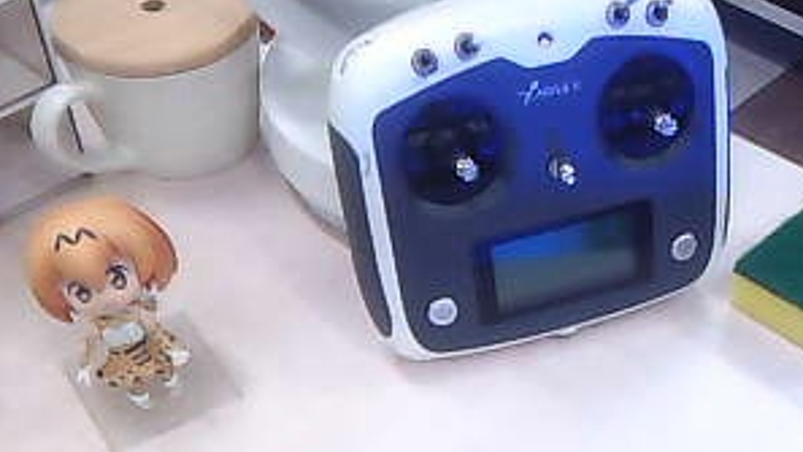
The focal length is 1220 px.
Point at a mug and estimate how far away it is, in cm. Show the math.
Location: (179, 123)
Edge pixels: (34, 134), (258, 98)
Size in the image = sqrt((258 - 34)**2 + (134 - 98)**2) = 227 px
Actual size ~ 11.2 cm
Depth = focal length * actual size / size in the image = 1220 * 11.2 / 227 = 60.2 cm
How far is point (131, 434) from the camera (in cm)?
54.5
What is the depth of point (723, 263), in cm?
62.1
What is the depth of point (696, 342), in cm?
58.3
